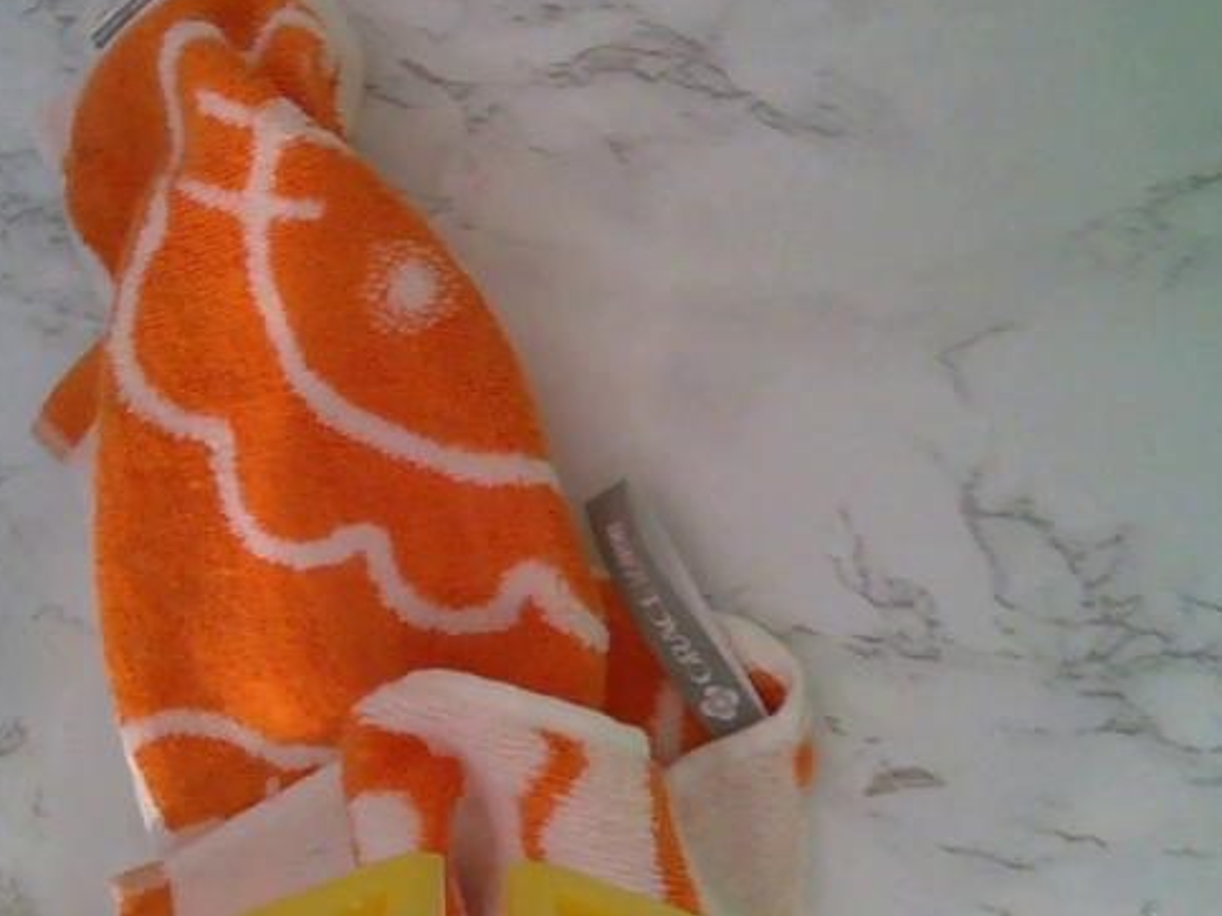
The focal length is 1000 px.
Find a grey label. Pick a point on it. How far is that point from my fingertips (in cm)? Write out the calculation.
Where the fingertips would meet: at (474, 906), depth ≈ 9.3 cm
Grey label: at (674, 618), depth ≈ 20.3 cm
Forward = object depth - fingertip depth = 20.3 - 9.3 = 11.0 cm
Right of the fingertips ≈ 4.2 cm
Down from the fingertips ≈ -1.6 cm
Distance = √(forward² + right² + down²) = √(11.0² + 4.2² + (-1.6)²) = 11.9 cm
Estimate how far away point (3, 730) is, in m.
0.272
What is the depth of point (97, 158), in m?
0.238
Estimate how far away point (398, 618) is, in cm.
21.0
